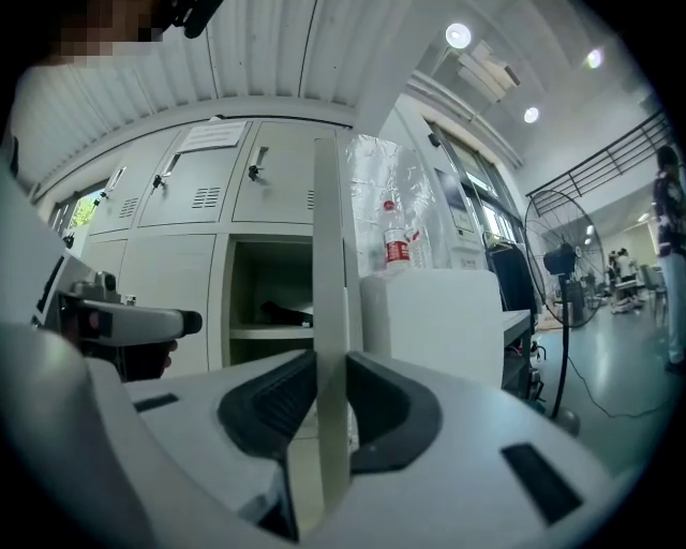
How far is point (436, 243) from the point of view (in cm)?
54.9

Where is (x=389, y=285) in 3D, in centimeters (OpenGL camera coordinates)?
(10.9, -2.3, -31.7)

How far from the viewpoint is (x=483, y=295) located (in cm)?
38.7

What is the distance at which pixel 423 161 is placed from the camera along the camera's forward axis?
1.299 metres

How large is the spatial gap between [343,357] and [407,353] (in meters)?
0.254

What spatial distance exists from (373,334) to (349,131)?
1.609 m

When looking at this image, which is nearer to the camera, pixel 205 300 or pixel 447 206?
pixel 205 300

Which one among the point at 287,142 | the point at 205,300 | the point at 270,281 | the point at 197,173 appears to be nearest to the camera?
the point at 205,300

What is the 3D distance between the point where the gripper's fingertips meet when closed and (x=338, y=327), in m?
0.019

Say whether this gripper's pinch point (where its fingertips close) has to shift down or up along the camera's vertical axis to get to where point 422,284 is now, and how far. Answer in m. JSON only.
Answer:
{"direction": "up", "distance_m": 0.031}

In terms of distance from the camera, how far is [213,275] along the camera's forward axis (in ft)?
0.949

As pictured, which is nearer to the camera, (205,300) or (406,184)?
(205,300)

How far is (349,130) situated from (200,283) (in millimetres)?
1602

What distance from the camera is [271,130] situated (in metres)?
0.406

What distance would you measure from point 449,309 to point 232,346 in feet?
1.678

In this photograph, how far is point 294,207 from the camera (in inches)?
14.36

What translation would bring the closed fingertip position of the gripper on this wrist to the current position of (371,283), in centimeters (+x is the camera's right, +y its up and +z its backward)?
(8.6, 3.3, -24.4)

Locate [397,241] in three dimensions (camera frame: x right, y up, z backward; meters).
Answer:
(0.166, 0.088, -0.417)

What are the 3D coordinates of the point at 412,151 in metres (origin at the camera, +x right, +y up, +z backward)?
(0.395, 0.633, -0.673)

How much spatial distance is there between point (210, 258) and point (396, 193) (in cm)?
61.7

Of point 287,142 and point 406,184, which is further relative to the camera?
point 406,184

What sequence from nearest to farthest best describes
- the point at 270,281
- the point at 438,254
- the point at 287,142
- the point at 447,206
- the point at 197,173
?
1. the point at 197,173
2. the point at 287,142
3. the point at 438,254
4. the point at 270,281
5. the point at 447,206

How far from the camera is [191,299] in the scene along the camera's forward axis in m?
0.266

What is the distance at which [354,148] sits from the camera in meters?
0.565

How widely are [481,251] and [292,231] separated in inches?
67.12

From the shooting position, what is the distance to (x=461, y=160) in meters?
2.362

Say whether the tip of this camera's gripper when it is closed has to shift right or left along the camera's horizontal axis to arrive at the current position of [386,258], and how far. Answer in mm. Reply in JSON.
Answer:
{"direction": "right", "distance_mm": 146}
